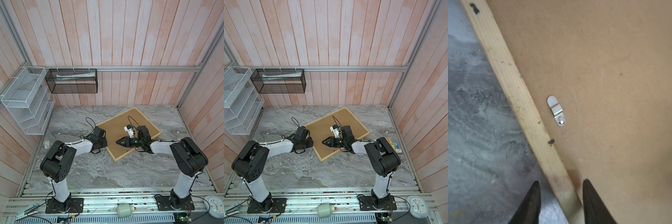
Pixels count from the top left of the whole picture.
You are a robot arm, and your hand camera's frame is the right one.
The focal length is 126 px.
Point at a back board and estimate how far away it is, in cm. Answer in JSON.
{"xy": [637, 78], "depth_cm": 12.8}
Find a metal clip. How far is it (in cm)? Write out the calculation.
Pixel: (557, 111)
Endpoints: (550, 96), (563, 125)
Span in pixels = sqrt((563 - 550)^2 + (125 - 96)^2) = 32 px
True span: about 2.4 cm
Distance from the camera = focal length * true span / span in pixels = 126 * 2.4 / 32 = 9.4 cm
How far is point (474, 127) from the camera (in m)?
0.090
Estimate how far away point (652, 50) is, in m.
0.137
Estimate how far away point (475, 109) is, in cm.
9.1
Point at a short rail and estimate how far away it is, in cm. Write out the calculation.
Pixel: (510, 78)
Endpoints: (515, 115), (535, 105)
Span in pixels = sqrt((535 - 515)^2 + (115 - 105)^2) = 22 px
True span: about 1.4 cm
Distance from the camera = focal length * true span / span in pixels = 126 * 1.4 / 22 = 8.0 cm
